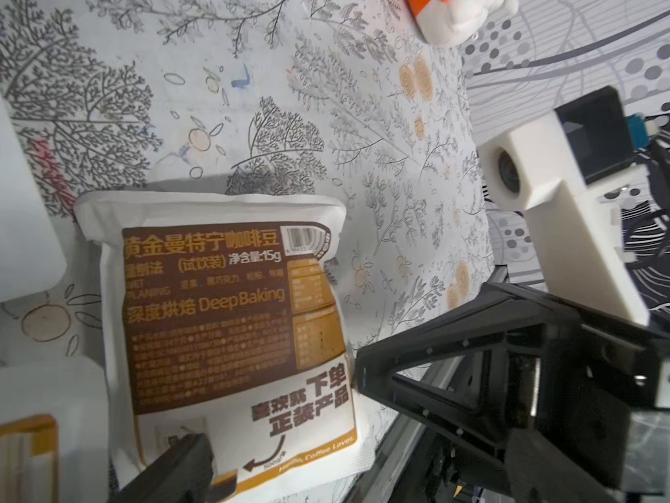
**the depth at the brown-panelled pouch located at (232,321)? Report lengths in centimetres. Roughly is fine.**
around 11 centimetres

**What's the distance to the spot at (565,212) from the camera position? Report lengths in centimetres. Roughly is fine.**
around 13 centimetres

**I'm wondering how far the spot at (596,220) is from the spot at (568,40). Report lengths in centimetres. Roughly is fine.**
around 43 centimetres

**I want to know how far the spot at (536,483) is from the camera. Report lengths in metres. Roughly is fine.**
around 0.07 metres

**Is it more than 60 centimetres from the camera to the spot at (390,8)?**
no

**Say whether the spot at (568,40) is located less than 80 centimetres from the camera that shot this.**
yes

